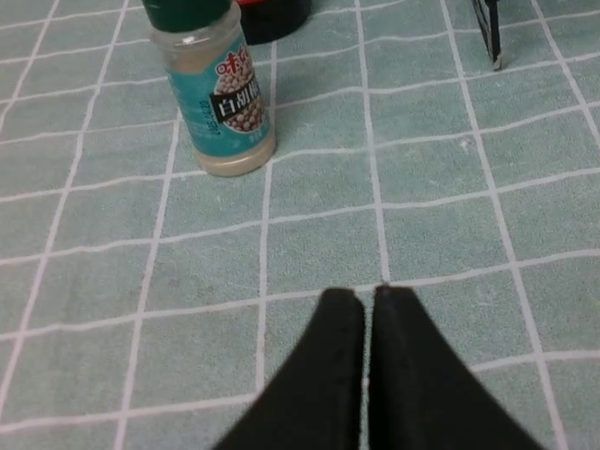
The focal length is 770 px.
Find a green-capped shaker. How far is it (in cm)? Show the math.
Location: (210, 60)
Edge pixels: (165, 69), (246, 42)
Size in pixels = √((246 - 165)² + (69 - 42)²) = 85 px
True size ≈ 3.4 cm
Depth = focal length × true size / size in pixels = 770 × 3.4 / 85 = 30.8 cm
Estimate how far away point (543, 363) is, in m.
0.26
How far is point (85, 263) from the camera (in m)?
0.32
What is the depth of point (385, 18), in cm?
43.0
